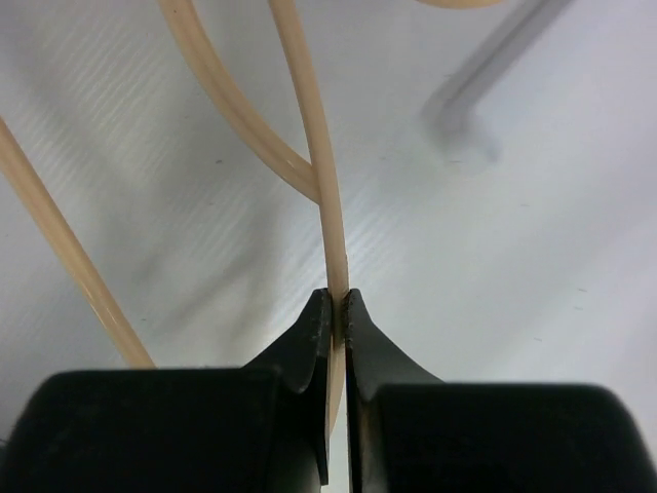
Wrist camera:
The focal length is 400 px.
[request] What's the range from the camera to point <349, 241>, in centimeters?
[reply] about 22.8 cm
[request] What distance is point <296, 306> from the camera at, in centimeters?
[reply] about 23.4 cm
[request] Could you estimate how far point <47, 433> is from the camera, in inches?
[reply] about 1.2 in
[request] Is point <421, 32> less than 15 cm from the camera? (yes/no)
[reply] no
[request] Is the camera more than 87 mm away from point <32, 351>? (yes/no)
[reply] yes
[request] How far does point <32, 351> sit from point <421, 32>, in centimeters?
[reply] about 25.5 cm
